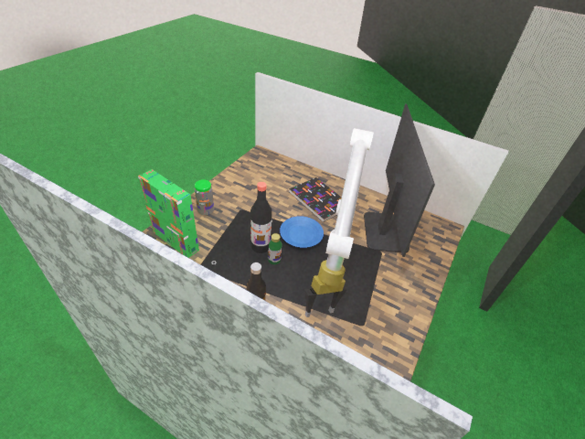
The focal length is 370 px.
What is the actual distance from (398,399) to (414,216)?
0.763 metres

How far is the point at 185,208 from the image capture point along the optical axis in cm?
121.3

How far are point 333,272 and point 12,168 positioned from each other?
2.552ft

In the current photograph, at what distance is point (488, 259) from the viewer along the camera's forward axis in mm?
2578

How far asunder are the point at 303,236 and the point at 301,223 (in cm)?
7.0

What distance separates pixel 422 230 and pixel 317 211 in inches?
17.80

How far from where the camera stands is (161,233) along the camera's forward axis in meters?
1.391

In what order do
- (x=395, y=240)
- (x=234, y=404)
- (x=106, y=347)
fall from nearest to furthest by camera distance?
(x=234, y=404), (x=106, y=347), (x=395, y=240)

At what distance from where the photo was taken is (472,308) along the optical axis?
226.3 cm

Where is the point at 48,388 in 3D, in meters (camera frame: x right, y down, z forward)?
(-1.168, 0.808, 1.758)

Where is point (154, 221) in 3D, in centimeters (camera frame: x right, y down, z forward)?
(-51.9, 0.9, 137.5)

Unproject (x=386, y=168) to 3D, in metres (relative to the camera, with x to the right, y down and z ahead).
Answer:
(0.412, -0.223, 1.612)

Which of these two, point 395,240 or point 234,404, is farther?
point 395,240

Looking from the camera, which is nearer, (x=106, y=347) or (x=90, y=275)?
(x=90, y=275)

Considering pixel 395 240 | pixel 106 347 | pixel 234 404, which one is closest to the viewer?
pixel 234 404

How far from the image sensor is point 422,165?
44.76 inches

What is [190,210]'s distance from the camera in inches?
48.79

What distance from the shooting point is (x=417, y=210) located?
1.146 meters

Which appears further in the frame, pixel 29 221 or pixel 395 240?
pixel 395 240

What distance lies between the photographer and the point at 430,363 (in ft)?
6.508

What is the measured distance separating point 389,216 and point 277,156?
712mm

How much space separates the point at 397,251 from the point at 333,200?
36.1 cm

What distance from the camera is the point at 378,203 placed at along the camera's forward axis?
166.5 cm
